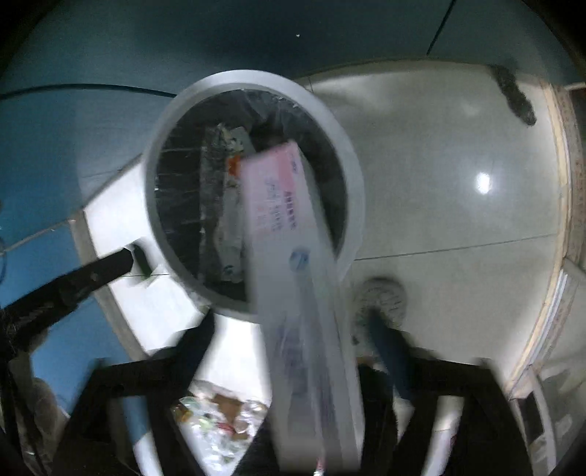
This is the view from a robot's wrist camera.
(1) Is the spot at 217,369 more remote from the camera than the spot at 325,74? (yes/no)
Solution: Yes
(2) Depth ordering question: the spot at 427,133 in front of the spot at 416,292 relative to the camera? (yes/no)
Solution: Yes
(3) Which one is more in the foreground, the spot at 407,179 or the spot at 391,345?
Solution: Looking at the spot at 407,179 and the spot at 391,345, what sits nearer the lens is the spot at 391,345.
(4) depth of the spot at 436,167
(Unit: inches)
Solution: Seen from the camera, the spot at 436,167 lies at a depth of 11.7 inches.
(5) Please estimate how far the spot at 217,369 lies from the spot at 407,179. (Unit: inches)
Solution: The spot at 217,369 and the spot at 407,179 are 27.9 inches apart.
